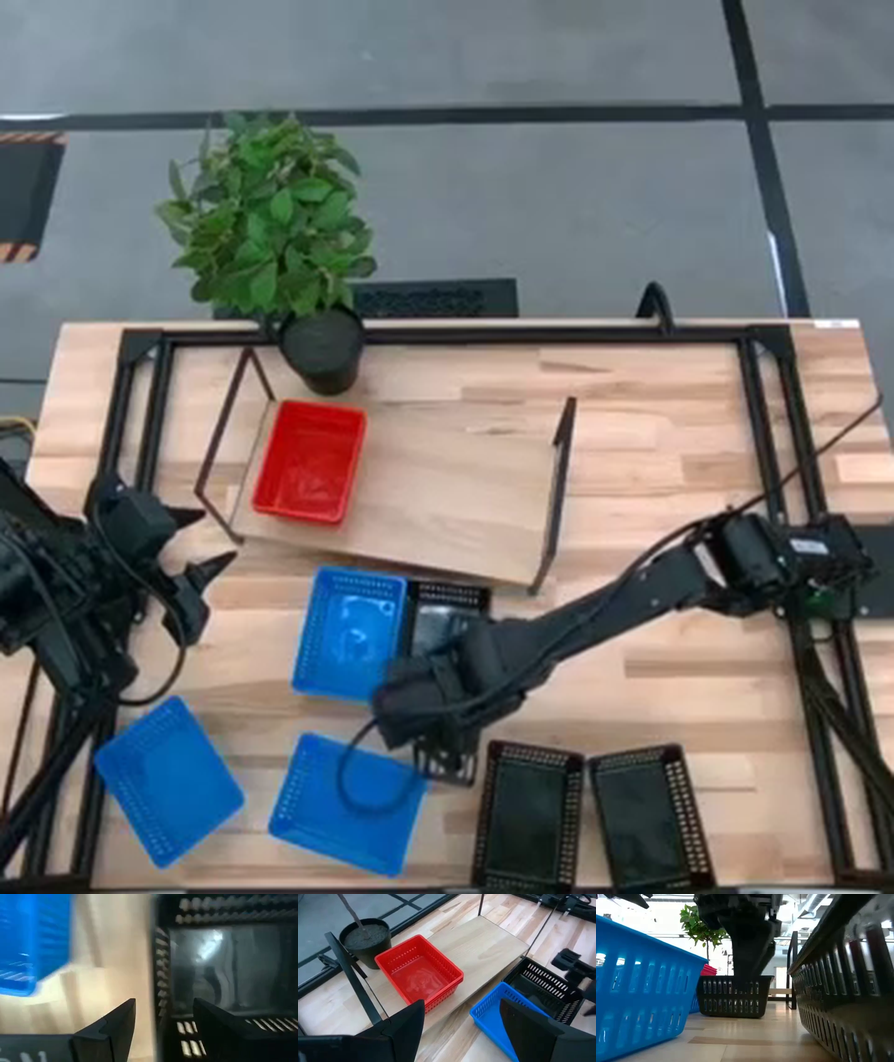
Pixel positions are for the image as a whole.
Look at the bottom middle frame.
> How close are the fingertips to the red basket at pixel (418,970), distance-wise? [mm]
about 263 millimeters
